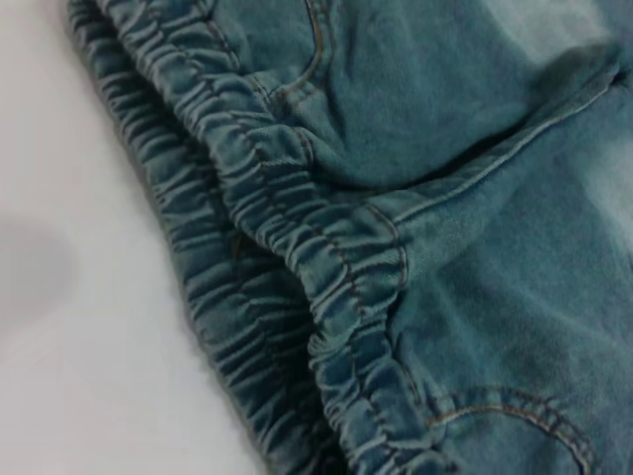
Input: Depth order question: does the spot at 610,278 come after the spot at 385,299 going away from the camera?
A) No
B) Yes
Output: B
Input: Camera distance of the ruffled waistband @ 297,246?
A) 203 mm
B) 97 mm
Output: A
Input: So is the spot at 43,30 further from the camera than 100 mm, would you say?
A) No
B) Yes
Output: B
Input: Now determine: the spot at 359,311 or the spot at 235,61, which is farther from the camera?
A) the spot at 359,311
B) the spot at 235,61
Output: B
Input: I want to know how far the spot at 475,242 is from the camera.
A) 286 mm
B) 195 mm
Output: A
